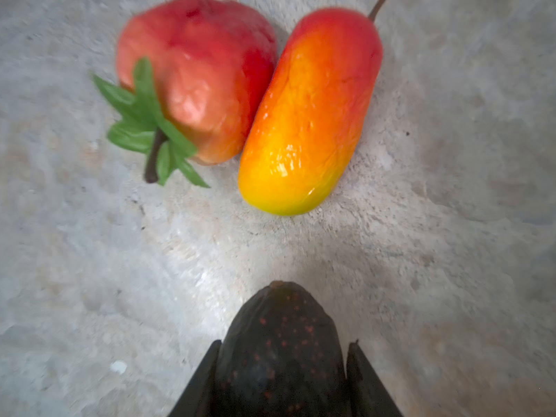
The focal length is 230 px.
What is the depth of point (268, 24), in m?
0.106
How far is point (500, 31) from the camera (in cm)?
11.4
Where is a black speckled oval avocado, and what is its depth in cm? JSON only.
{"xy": [278, 368], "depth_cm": 6.4}
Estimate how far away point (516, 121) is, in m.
0.114
